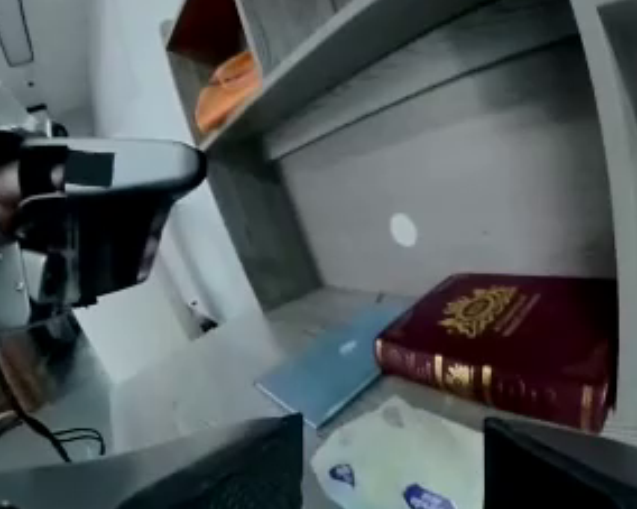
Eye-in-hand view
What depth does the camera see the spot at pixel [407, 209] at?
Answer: Roughly 44.0 centimetres from the viewpoint.
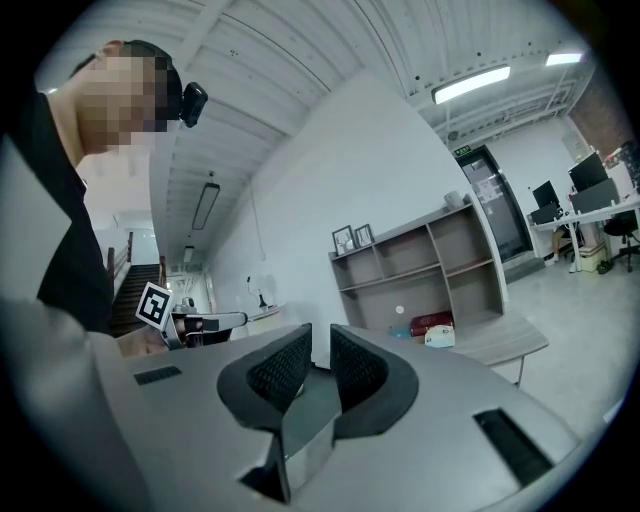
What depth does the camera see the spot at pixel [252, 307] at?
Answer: Roughly 204.0 centimetres from the viewpoint.
